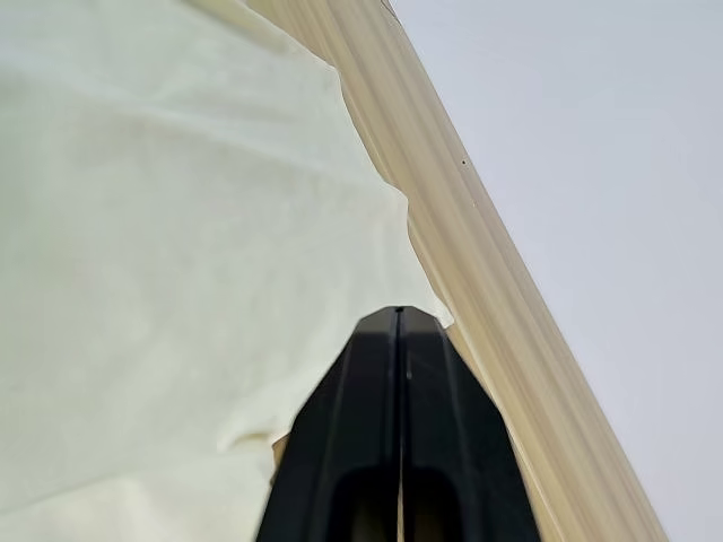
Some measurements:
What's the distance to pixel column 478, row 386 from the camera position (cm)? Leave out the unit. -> 6.4
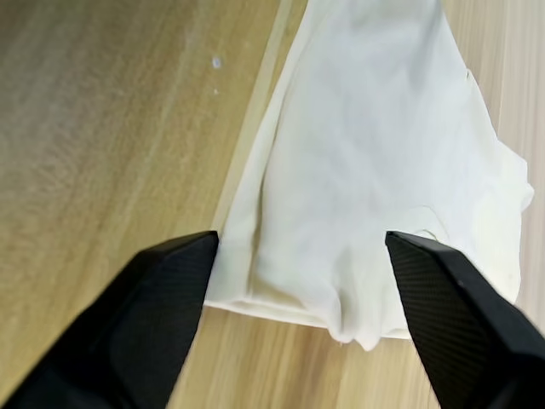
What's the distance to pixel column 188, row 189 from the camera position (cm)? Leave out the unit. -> 10.2
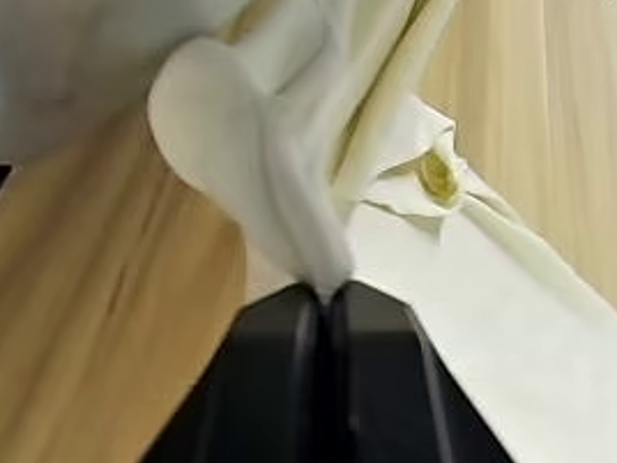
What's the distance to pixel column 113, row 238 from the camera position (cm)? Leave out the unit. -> 21.0
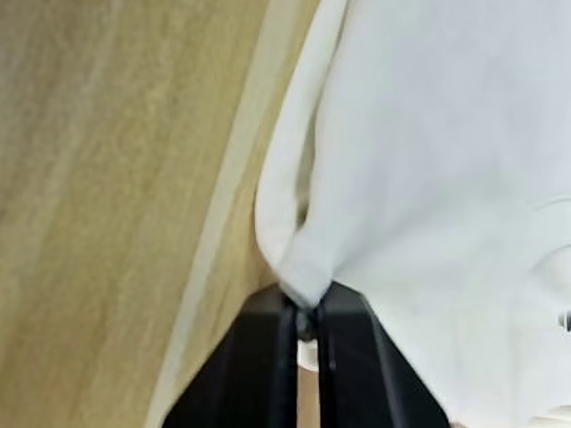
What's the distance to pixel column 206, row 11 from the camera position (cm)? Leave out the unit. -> 9.6
